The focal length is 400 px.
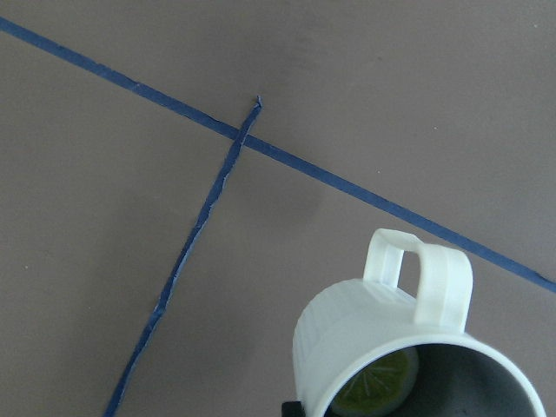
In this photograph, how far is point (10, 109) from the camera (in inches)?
13.03

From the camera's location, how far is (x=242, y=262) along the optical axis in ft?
1.141

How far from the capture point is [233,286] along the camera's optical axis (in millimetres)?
349

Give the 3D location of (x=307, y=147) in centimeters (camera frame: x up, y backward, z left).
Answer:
(5.4, -34.4, -2.5)

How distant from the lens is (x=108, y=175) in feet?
1.109

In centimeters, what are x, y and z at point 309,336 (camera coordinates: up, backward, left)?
(-5.6, -17.9, -1.4)

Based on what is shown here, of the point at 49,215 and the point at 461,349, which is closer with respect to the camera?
the point at 461,349

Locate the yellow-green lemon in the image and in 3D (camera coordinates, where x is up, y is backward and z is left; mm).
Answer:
(377, 387), at (-86, -196, -48)

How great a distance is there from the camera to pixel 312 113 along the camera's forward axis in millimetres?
342

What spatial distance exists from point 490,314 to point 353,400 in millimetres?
223

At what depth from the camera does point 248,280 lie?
0.349 m

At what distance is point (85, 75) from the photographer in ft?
1.090

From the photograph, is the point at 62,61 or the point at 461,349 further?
the point at 62,61

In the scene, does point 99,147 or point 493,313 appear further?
point 493,313

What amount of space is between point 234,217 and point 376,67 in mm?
176

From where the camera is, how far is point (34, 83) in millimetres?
331

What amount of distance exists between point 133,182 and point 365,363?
264mm

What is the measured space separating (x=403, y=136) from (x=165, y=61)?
21.0 cm
